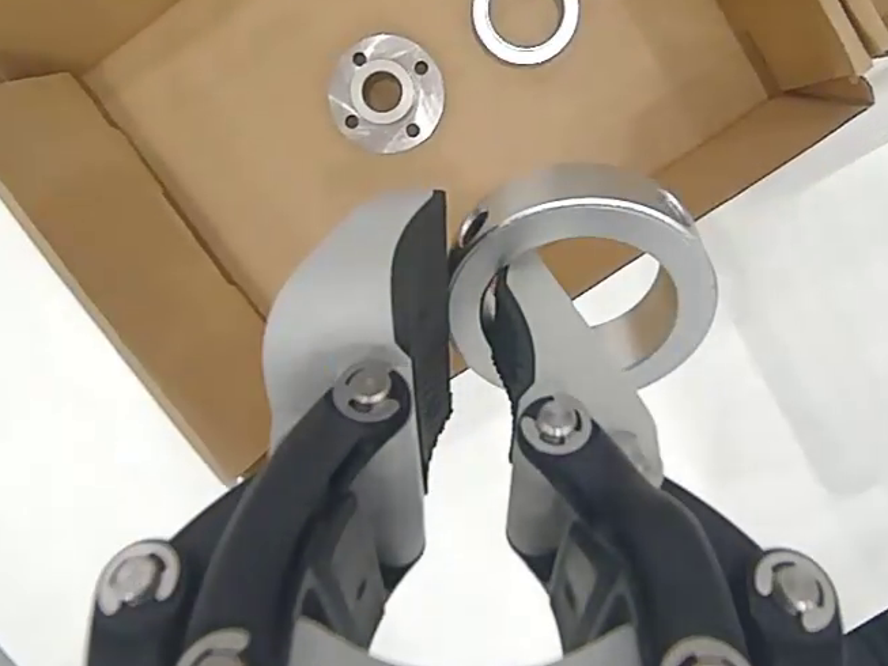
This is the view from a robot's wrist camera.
Quick check: is the flange at pixel x=388, y=95 more than 1.3 in wide?
=> Yep.
To get the flange at pixel x=388, y=95 over to the flat washer at pixel x=526, y=11, would it have to go right or left in the image?
=> Right.
